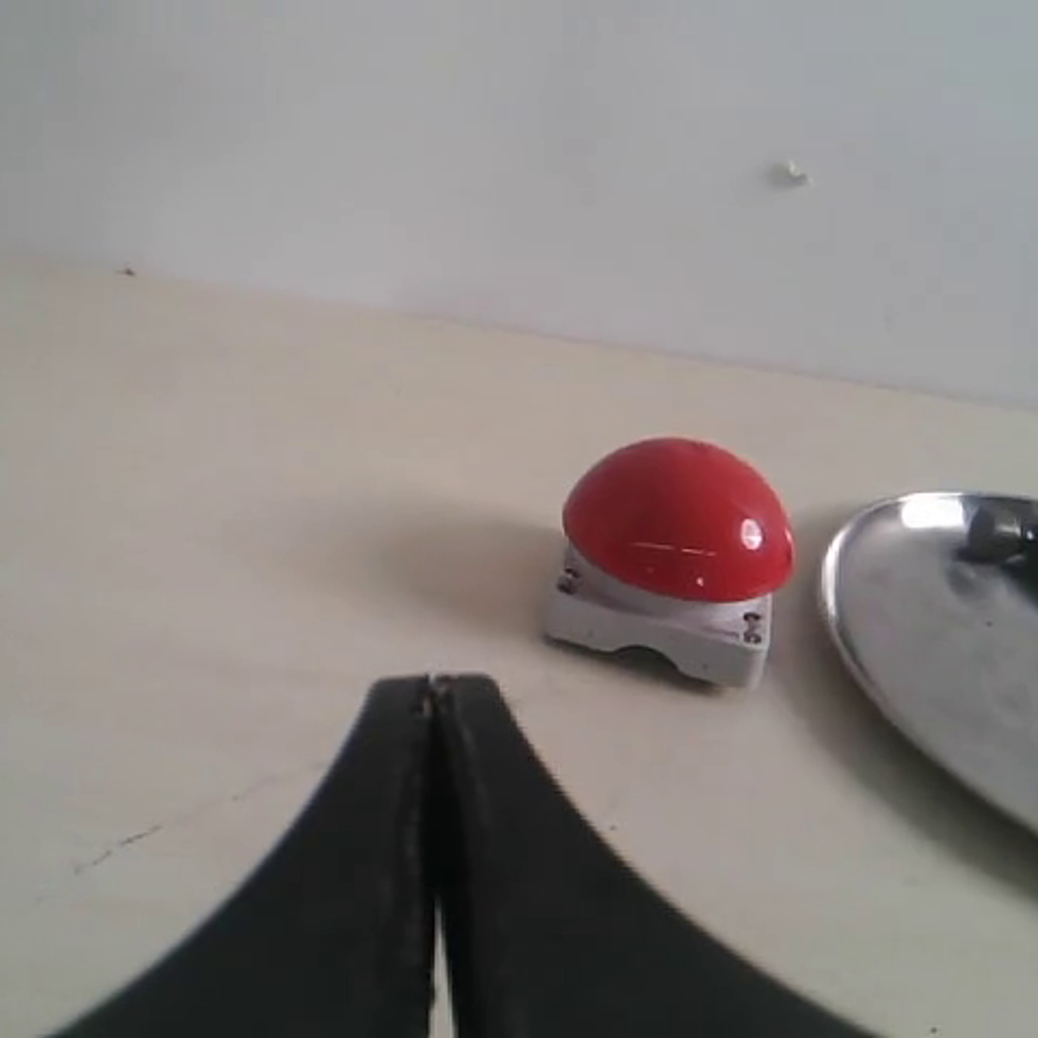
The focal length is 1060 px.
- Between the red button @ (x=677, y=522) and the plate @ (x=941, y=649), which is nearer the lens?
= red button
